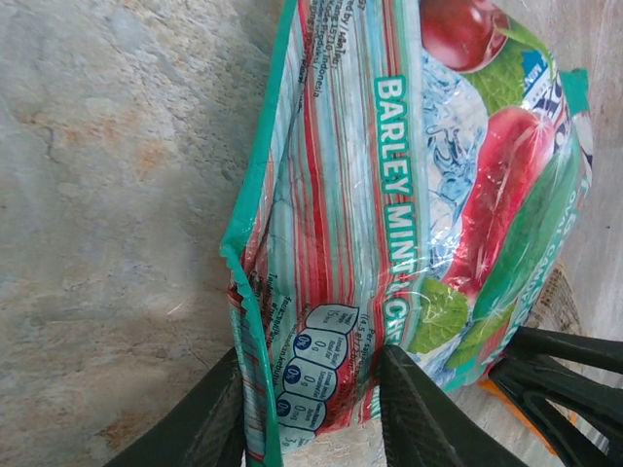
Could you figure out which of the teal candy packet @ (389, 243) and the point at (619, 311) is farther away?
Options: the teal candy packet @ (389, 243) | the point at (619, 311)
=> the point at (619, 311)
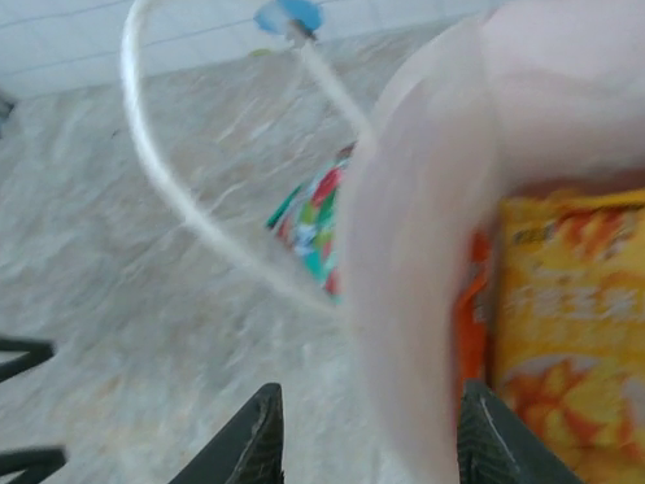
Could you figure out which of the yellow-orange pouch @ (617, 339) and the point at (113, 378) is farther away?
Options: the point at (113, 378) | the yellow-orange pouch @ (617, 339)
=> the point at (113, 378)
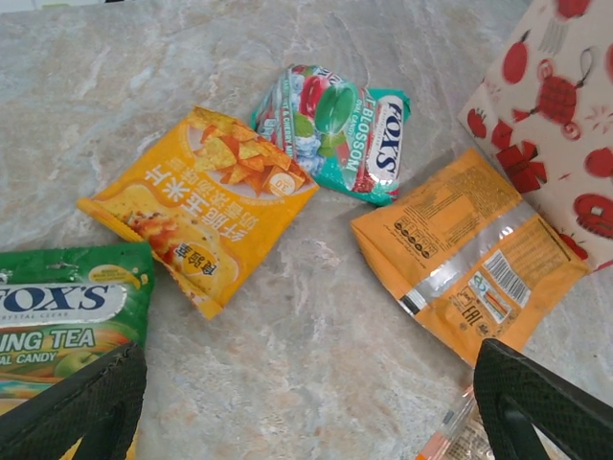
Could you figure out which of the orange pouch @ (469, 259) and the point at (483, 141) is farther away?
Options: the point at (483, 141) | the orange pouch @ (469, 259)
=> the point at (483, 141)
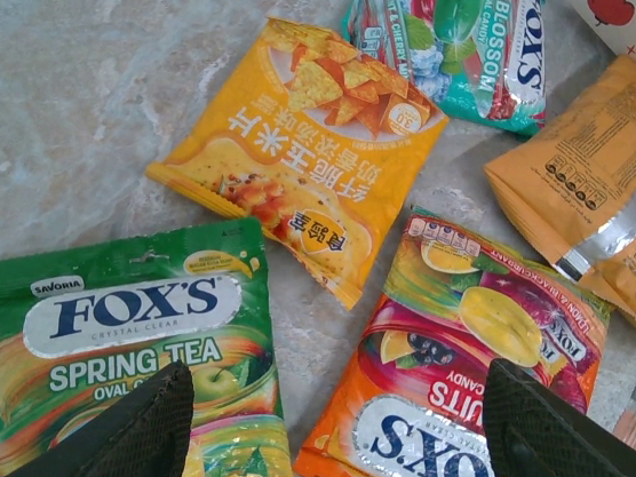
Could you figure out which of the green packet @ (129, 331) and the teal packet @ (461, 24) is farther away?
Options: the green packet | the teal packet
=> the teal packet
